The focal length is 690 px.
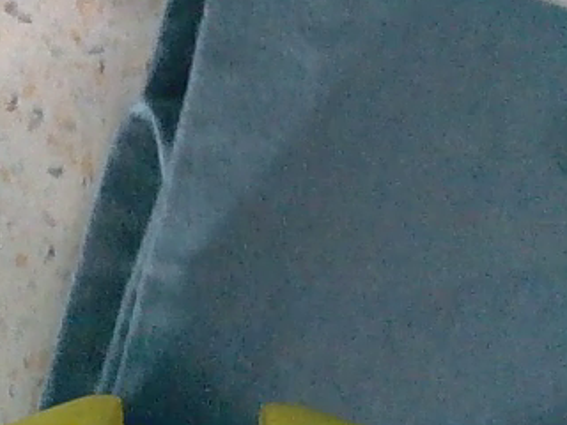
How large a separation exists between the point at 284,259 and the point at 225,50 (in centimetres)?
3.9

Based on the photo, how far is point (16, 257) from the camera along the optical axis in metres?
0.120

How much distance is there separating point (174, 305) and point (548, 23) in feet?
0.306

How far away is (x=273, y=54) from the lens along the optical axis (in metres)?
0.115

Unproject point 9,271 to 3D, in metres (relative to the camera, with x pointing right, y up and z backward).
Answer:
(-0.049, -0.011, -0.120)

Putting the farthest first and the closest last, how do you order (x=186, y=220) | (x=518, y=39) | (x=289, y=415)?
(x=518, y=39), (x=186, y=220), (x=289, y=415)

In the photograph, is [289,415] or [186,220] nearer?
[289,415]

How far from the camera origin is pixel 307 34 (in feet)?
0.384

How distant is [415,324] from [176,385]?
0.156 feet

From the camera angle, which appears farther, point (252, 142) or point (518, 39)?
point (518, 39)

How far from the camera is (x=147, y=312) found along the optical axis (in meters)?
0.119

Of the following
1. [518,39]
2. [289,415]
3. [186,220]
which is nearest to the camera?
[289,415]

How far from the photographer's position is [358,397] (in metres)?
0.136

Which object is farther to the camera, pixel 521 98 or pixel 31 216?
pixel 521 98

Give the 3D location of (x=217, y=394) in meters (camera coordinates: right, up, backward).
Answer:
(-0.012, -0.033, -0.126)

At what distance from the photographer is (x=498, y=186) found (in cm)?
14.3

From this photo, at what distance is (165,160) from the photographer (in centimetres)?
11.5

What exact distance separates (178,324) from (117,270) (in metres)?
0.015

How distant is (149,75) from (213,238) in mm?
32

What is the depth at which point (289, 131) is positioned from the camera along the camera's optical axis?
12.1 centimetres

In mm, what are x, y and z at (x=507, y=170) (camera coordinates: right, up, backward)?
(44, 8, -144)

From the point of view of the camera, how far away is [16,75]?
0.116 meters

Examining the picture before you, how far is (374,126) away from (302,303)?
0.115ft
